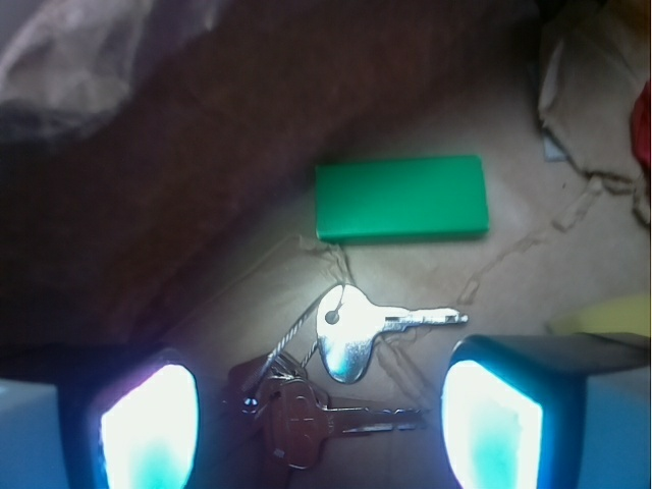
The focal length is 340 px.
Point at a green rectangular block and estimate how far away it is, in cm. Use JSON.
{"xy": [420, 199], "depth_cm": 11.9}
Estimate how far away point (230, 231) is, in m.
0.14
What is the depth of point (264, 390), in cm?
12.1
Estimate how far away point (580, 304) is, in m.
0.11
